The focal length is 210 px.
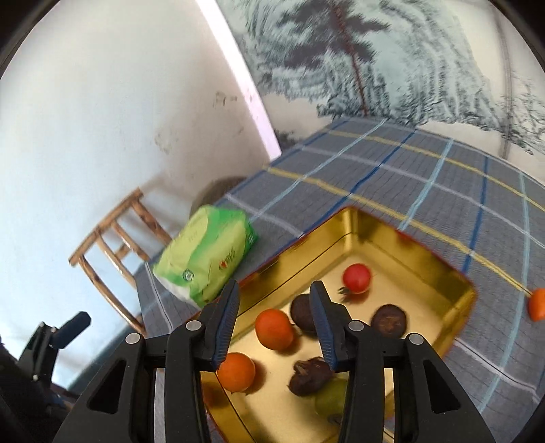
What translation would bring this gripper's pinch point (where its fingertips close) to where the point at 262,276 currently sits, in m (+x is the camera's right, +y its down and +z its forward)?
(-0.012, 0.010, 0.084)

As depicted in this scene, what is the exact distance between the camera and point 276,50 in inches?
22.79

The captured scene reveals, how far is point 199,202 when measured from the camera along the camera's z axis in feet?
3.02

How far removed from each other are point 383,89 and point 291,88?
373 mm

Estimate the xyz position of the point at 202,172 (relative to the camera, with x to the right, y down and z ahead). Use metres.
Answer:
(-0.327, -0.268, 0.906)

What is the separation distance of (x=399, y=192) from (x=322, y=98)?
0.56 meters

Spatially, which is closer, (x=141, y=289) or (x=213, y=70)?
(x=141, y=289)

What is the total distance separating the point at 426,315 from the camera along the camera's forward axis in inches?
6.13

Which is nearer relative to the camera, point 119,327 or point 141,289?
point 141,289

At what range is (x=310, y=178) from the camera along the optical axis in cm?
37.9

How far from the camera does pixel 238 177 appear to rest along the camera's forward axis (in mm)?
1014

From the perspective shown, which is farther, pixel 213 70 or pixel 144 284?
pixel 213 70

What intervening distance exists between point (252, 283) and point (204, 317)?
0.419 ft

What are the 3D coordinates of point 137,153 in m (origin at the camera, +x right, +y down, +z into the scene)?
(-0.550, -0.317, 0.683)

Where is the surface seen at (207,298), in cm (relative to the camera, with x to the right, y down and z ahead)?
(-8.0, 8.2, 24.0)

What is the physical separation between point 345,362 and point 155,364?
0.07 meters

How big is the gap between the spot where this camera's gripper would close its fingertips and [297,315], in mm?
69

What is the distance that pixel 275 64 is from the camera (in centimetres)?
63.8

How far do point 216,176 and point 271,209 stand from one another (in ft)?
2.31

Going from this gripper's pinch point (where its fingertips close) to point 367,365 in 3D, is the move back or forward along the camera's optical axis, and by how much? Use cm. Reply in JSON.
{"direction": "back", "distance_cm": 7.5}

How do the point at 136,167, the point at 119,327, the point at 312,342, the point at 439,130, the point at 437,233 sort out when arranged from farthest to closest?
1. the point at 119,327
2. the point at 136,167
3. the point at 439,130
4. the point at 437,233
5. the point at 312,342

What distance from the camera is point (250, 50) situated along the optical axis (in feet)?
2.08

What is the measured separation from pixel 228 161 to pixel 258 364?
94.0cm

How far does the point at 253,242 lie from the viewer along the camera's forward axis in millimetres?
299

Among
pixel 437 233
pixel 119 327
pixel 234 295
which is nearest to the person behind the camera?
pixel 234 295

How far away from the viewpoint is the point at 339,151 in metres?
0.42

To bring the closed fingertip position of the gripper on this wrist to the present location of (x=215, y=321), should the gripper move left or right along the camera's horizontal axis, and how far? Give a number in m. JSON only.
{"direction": "left", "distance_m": 0.026}
